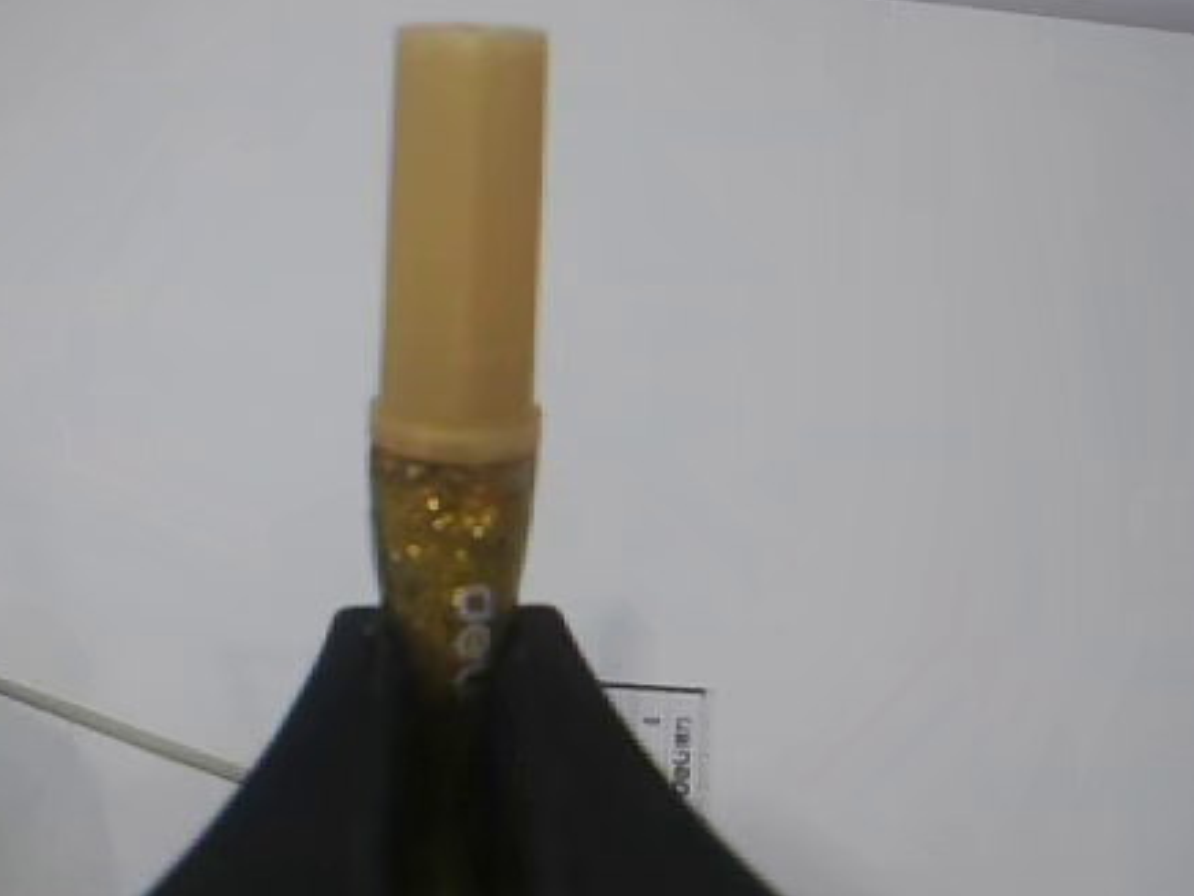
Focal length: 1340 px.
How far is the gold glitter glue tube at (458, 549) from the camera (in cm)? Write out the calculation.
Actual span ~ 1.2 cm
Edge pixels: (375, 546), (523, 553)
Apparent span = sqrt((523 - 375)**2 + (553 - 546)**2) = 148 px
Distance = focal length * actual span / apparent span = 1340 * 1.2 / 148 = 10.9 cm
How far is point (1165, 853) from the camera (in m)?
0.331
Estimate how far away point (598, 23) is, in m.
0.750
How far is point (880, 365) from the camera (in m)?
0.491
